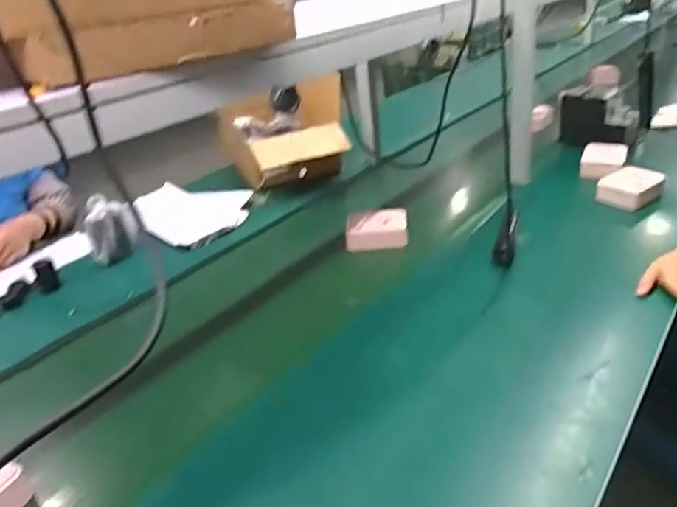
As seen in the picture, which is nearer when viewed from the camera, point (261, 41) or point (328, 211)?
point (261, 41)

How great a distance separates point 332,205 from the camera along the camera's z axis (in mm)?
1386

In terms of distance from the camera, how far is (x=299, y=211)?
1.34m

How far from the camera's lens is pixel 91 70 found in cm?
58.5

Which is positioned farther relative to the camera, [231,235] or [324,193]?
[324,193]

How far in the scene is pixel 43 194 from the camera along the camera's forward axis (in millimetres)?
1423

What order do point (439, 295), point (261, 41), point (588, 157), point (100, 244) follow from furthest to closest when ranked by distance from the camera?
point (588, 157) → point (100, 244) → point (439, 295) → point (261, 41)

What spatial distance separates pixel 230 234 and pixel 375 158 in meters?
0.53

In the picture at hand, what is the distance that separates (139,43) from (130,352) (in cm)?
65.3

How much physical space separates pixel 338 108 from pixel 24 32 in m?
0.99

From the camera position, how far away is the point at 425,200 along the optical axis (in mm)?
1426

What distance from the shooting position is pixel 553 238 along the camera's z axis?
1.10m

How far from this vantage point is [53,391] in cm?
99.3

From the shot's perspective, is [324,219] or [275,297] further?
[324,219]

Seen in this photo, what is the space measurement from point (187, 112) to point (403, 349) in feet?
1.56

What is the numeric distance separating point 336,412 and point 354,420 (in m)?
0.03

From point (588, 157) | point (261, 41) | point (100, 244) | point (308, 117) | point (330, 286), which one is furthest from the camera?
point (308, 117)

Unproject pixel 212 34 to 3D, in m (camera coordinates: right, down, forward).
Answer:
(-0.132, -0.231, 0.596)

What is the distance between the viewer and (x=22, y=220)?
1319 millimetres

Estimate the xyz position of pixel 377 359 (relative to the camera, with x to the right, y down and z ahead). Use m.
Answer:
(0.061, 0.163, 0.877)

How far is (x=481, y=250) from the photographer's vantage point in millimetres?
1099

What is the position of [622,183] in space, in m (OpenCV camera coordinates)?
(0.613, -0.150, 1.176)

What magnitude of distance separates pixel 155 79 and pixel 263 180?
886 millimetres
